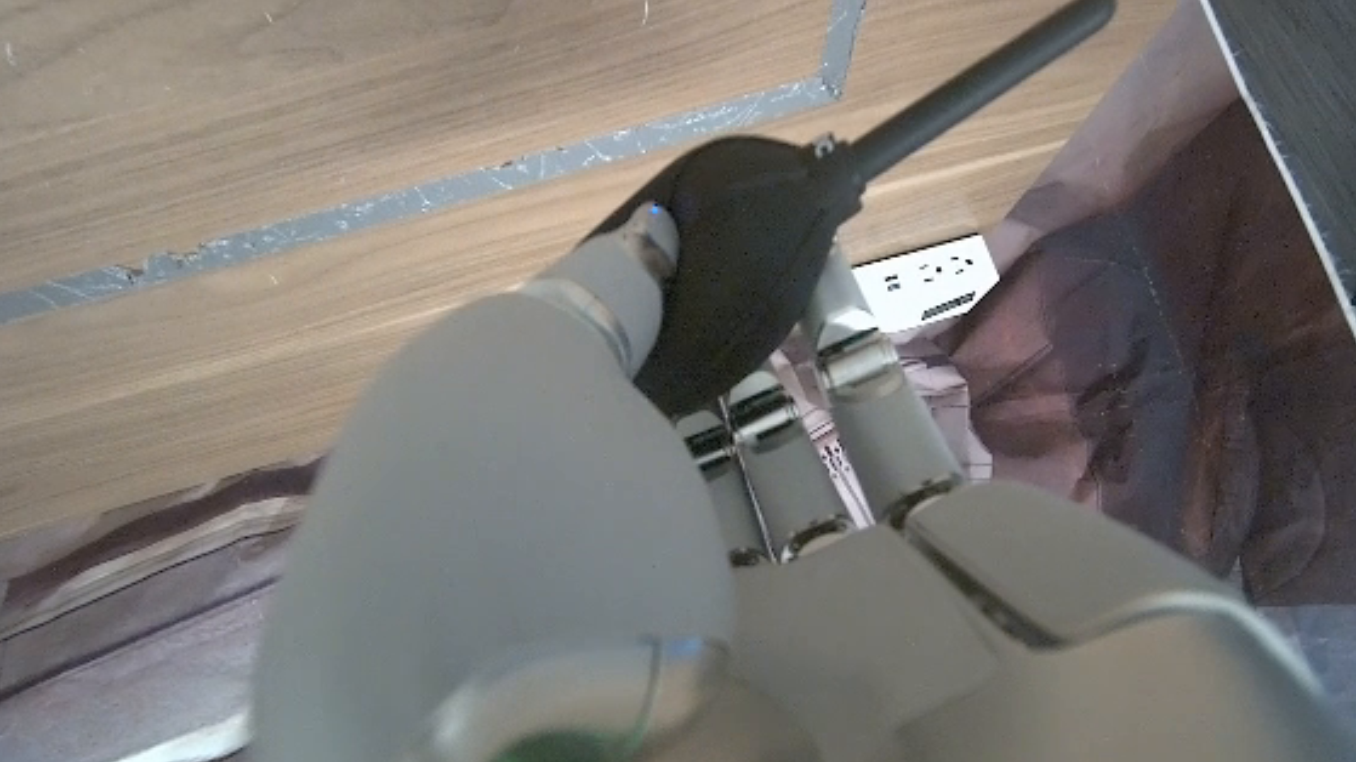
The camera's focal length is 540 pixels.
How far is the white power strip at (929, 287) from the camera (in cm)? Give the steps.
Physical size: about 6.5 cm
Edges: (920, 251), (938, 319)
Apparent size = sqrt((938 - 920)^2 + (319 - 251)^2) = 70 px
Depth = focal length * physical size / apparent size = 540 * 6.5 / 70 = 50.1 cm
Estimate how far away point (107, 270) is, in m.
0.272
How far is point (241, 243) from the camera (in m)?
0.281
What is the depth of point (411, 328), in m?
0.389
